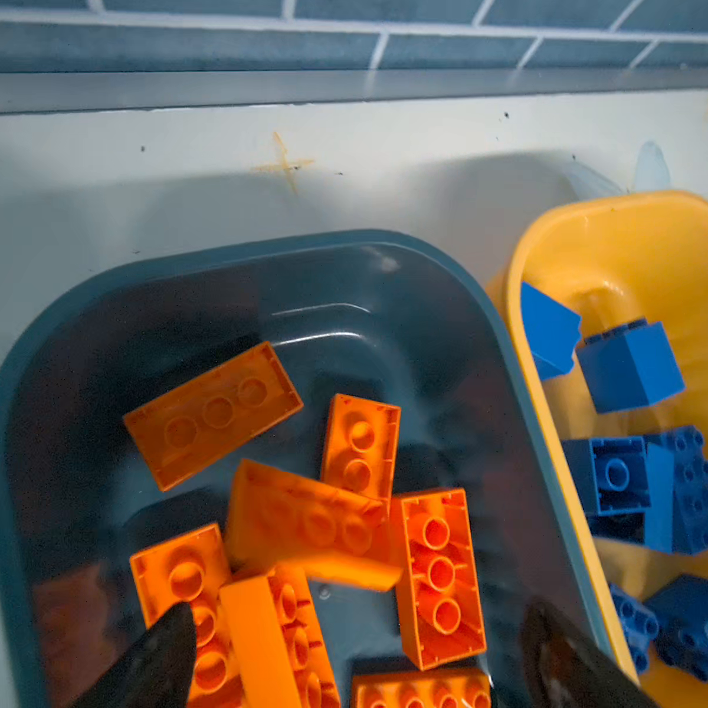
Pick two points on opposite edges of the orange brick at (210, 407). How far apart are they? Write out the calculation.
Physical size ≈ 3.1 cm
Edge pixels: (195, 379), (233, 449)
Apparent size = sqrt((233 - 195)^2 + (449 - 379)^2) = 80 px
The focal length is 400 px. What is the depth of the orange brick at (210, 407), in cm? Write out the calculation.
Distance = focal length * physical size / apparent size = 400 * 3.1 / 80 = 15.5 cm
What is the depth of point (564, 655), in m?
0.073
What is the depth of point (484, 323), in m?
0.146
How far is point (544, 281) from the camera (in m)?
0.225
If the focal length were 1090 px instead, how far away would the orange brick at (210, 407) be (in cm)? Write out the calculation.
Distance = focal length * physical size / apparent size = 1090 * 3.1 / 80 = 42.2 cm
